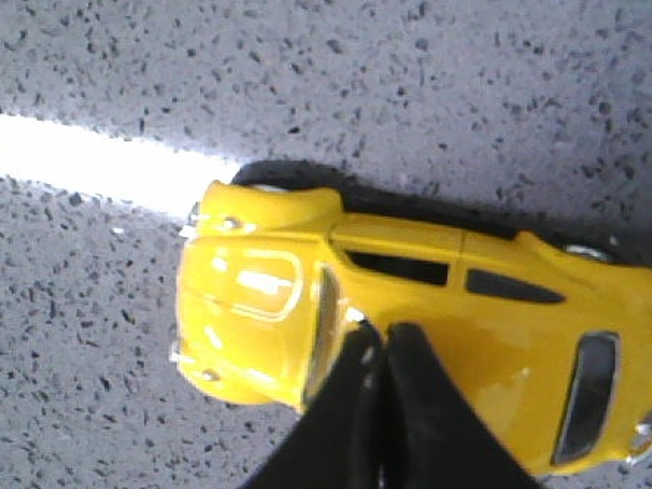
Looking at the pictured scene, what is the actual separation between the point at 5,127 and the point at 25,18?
0.025 m

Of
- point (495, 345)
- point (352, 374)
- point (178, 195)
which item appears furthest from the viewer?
point (178, 195)

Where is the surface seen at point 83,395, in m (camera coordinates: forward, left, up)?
(0.186, 0.058, -0.036)

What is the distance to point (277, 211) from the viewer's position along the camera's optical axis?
0.461 feet

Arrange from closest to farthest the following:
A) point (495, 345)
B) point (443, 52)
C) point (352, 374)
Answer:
point (352, 374), point (495, 345), point (443, 52)

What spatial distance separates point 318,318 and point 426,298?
20 mm

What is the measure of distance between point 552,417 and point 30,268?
0.408 feet

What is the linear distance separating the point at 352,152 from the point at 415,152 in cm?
1.4

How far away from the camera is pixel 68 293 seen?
7.08 inches

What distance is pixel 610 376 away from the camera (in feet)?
0.422

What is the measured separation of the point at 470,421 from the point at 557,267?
0.056m

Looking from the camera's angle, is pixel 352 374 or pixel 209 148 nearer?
pixel 352 374

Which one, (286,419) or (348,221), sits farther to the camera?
(286,419)

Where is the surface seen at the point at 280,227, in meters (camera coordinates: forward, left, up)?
(0.140, 0.009, 0.003)

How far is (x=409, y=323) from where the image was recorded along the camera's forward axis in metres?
0.118

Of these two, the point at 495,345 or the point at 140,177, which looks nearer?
the point at 495,345

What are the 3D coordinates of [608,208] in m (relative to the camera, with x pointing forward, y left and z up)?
(0.149, -0.060, 0.008)

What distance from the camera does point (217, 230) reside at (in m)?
0.142

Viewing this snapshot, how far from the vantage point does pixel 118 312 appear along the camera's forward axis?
17.8 centimetres

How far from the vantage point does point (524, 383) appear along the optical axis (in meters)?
0.127

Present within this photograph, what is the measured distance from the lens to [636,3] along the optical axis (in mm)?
138

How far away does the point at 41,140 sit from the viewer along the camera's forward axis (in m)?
0.172
